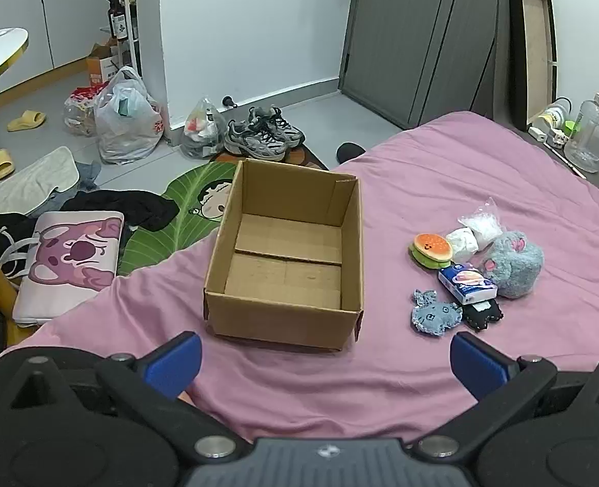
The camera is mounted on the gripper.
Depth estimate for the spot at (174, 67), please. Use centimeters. 119.0 centimeters.
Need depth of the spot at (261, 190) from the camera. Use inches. 19.3 inches.
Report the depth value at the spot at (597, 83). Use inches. 33.9 inches.
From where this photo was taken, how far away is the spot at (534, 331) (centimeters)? 41.3 centimeters.
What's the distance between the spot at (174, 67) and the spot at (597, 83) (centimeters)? 142.7 centimeters.
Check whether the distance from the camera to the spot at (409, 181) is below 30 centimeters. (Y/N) N.
